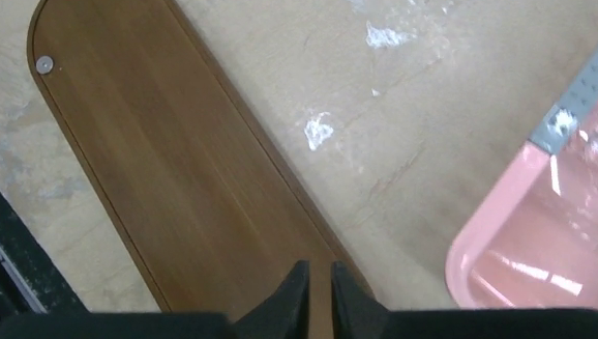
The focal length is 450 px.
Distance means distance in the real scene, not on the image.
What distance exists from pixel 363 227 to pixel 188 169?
104 millimetres

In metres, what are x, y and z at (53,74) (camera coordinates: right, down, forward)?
(-0.152, -0.059, 0.285)

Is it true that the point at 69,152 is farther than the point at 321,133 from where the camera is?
Yes

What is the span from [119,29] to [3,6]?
127 millimetres

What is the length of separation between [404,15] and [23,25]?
270 mm

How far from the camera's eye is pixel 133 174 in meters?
0.264

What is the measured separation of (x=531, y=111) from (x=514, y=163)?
3.85 inches

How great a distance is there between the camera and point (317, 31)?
0.277 metres

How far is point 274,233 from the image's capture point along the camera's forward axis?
0.240 meters

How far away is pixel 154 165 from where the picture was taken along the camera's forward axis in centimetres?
26.2

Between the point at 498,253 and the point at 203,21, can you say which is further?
the point at 203,21

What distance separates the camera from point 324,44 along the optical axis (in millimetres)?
274

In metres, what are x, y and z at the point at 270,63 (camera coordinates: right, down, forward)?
(-0.017, -0.066, 0.282)

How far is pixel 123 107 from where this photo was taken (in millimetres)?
271

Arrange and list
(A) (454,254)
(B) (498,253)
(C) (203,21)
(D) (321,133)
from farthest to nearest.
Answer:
(C) (203,21)
(D) (321,133)
(B) (498,253)
(A) (454,254)

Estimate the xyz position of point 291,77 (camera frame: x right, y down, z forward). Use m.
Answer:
(-0.004, -0.057, 0.277)

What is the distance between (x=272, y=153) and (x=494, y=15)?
15.2cm

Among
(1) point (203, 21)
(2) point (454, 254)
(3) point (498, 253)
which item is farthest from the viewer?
(1) point (203, 21)

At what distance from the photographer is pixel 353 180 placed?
0.855ft

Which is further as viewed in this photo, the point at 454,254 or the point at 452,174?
the point at 452,174

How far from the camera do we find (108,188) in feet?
0.875

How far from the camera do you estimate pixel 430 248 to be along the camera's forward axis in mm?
246

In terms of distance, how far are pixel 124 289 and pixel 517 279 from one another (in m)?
0.232
